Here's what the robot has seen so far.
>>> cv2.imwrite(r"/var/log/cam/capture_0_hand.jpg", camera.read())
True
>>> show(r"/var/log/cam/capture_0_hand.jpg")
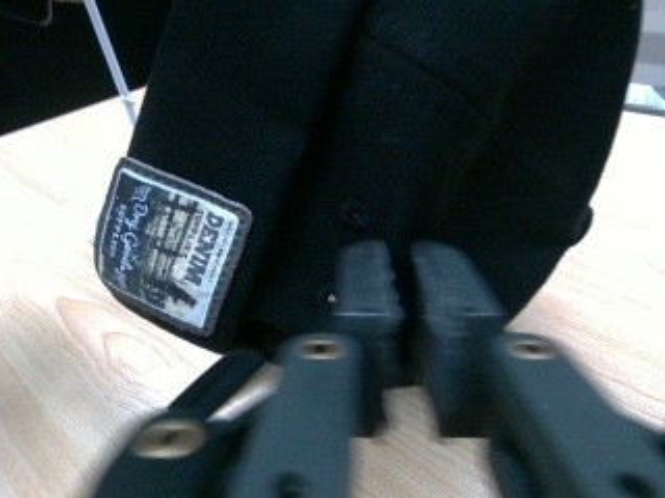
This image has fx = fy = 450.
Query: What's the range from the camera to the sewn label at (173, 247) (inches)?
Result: 4.7 inches
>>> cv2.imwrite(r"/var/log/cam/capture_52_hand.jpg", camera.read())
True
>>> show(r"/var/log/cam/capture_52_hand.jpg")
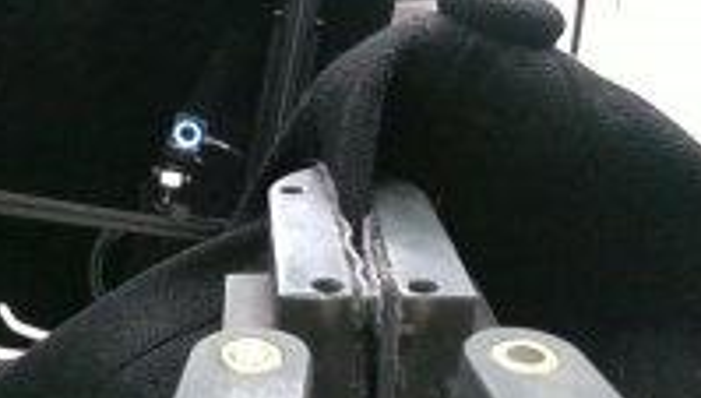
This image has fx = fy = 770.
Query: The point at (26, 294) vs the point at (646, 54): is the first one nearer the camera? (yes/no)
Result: yes
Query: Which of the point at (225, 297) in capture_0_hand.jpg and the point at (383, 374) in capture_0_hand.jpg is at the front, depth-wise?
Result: the point at (383, 374) in capture_0_hand.jpg
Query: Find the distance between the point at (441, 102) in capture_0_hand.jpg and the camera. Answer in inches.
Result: 3.8 inches
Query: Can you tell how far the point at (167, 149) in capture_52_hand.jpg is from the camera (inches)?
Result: 59.5 inches
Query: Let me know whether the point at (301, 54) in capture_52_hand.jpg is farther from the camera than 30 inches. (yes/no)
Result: yes
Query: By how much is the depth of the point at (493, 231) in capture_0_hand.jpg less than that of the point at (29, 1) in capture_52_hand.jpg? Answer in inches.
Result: 44.2 inches
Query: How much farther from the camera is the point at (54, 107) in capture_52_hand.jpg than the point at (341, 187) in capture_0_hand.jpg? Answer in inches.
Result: 47.9 inches
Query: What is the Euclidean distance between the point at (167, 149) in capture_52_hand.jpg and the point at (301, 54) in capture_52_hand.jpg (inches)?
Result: 14.1 inches
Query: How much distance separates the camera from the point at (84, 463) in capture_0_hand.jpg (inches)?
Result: 8.1 inches
